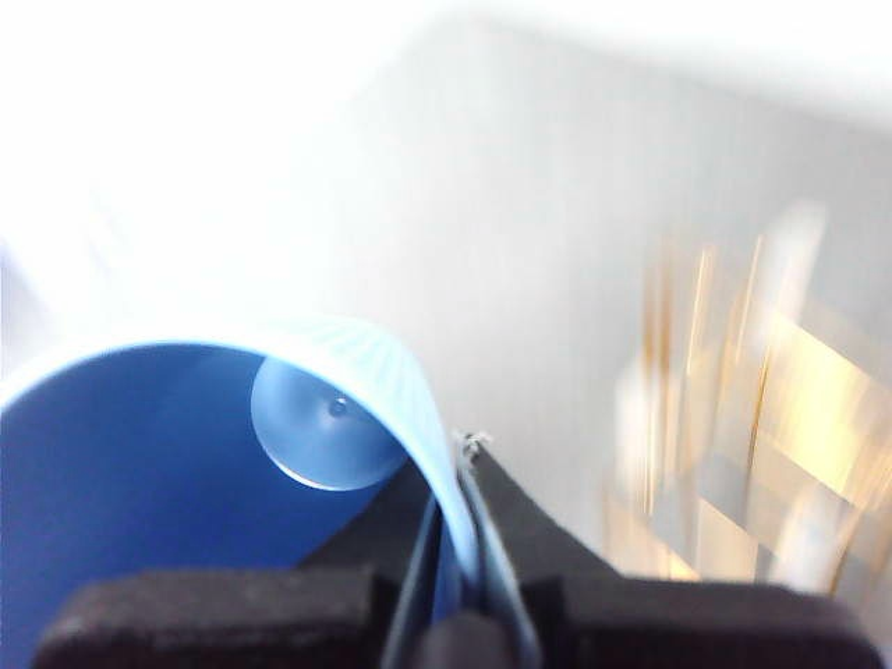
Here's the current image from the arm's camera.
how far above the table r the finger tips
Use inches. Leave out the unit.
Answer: 13.1
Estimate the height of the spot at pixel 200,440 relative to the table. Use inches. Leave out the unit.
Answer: 12.2
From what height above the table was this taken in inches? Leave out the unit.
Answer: 17.6
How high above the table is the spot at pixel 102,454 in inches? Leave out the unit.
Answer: 13.3
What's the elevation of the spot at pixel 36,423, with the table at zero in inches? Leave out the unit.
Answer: 14.1
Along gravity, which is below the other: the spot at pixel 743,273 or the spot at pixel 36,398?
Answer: spot at pixel 743,273
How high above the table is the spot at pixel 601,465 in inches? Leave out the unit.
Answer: 0.0
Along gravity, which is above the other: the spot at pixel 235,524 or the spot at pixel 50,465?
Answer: spot at pixel 50,465
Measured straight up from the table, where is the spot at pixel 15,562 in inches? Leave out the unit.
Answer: 13.6
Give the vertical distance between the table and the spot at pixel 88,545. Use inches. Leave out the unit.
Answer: 13.0
